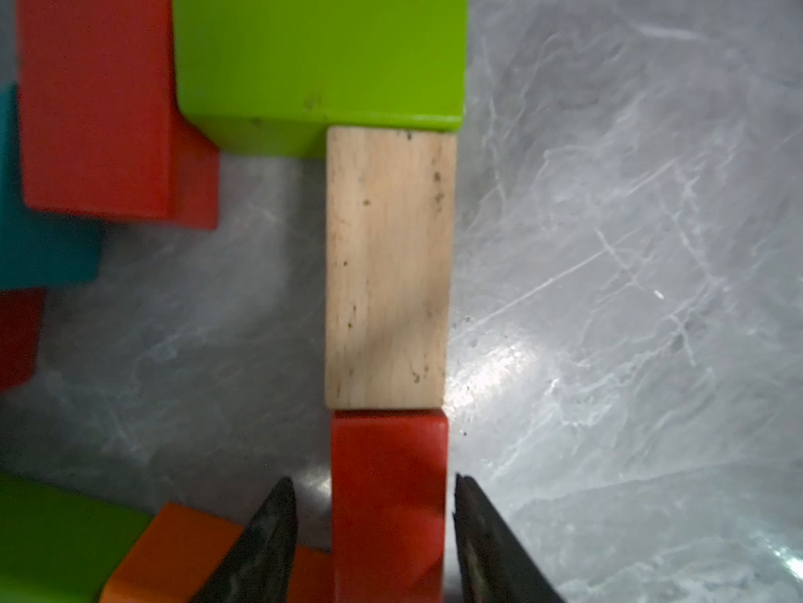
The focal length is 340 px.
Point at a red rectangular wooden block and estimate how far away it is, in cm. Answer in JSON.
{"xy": [388, 496], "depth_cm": 8.2}
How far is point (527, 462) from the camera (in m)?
0.12
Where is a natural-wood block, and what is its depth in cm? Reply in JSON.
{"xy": [388, 266], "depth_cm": 7.7}
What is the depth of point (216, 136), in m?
0.08
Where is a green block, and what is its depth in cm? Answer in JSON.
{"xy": [322, 63], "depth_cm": 7.1}
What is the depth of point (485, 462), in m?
0.12
